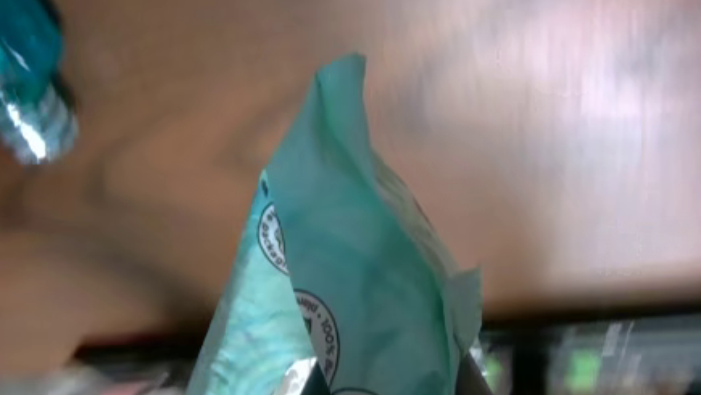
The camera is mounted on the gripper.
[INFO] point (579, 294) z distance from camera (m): 0.30
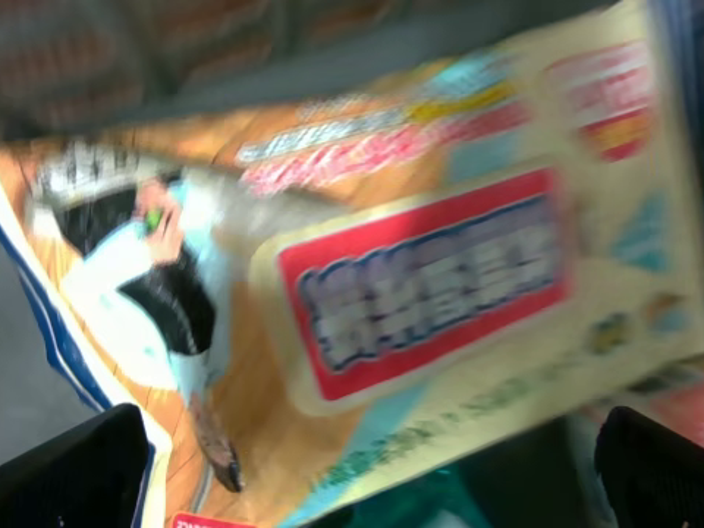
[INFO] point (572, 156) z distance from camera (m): 0.14
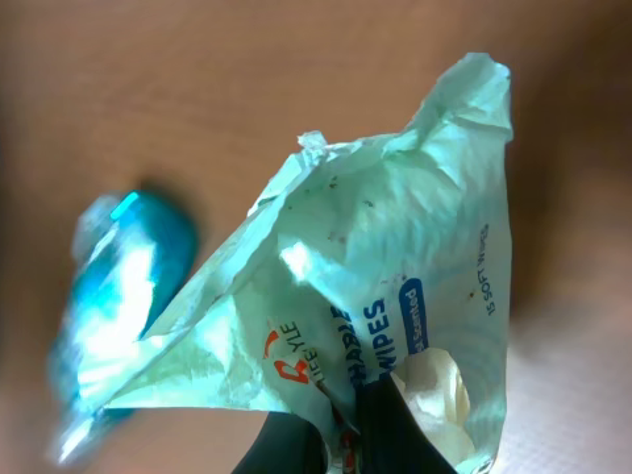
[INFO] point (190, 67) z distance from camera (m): 0.26
